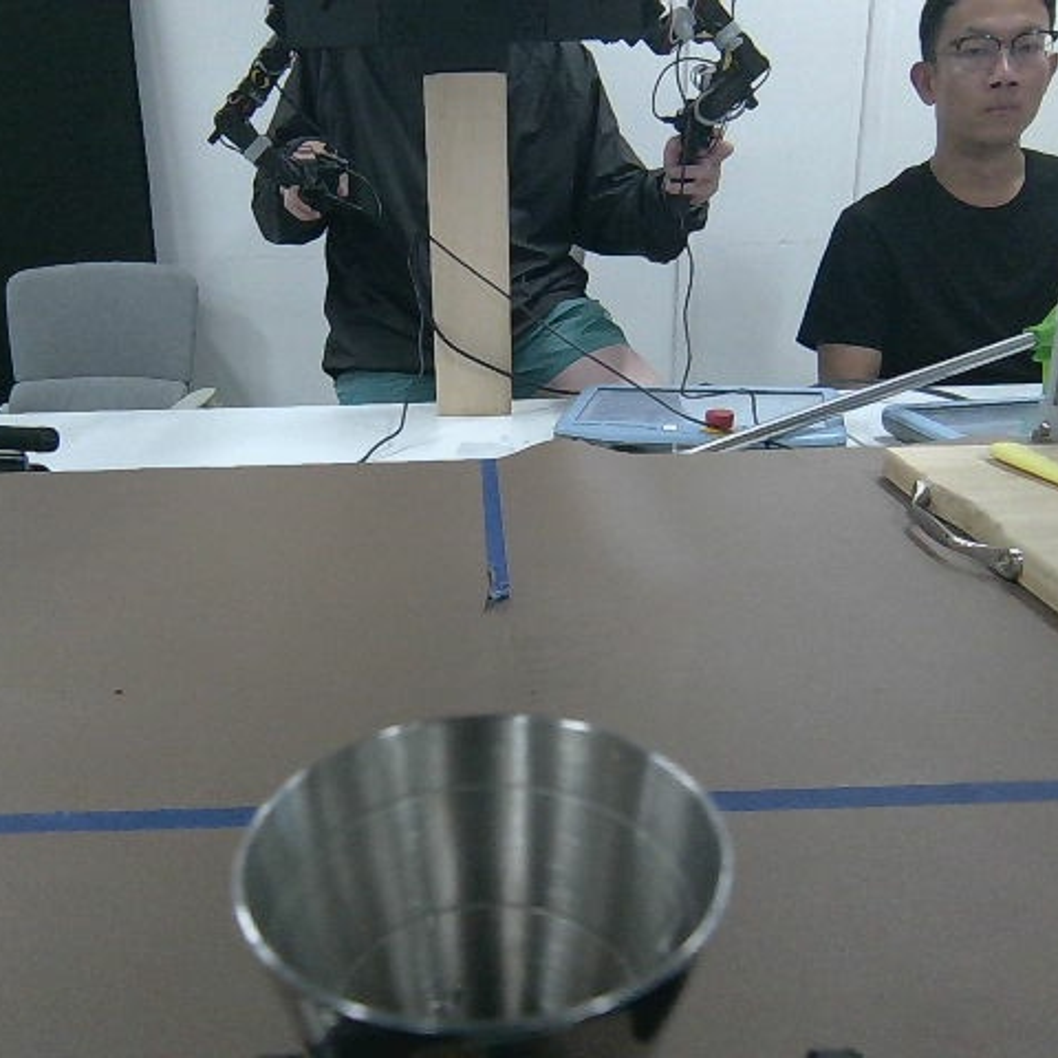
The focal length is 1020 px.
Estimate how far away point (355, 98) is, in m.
1.550
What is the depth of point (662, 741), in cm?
34.1
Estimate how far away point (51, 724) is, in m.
0.365
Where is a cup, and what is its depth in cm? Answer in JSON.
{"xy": [494, 887], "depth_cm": 12.4}
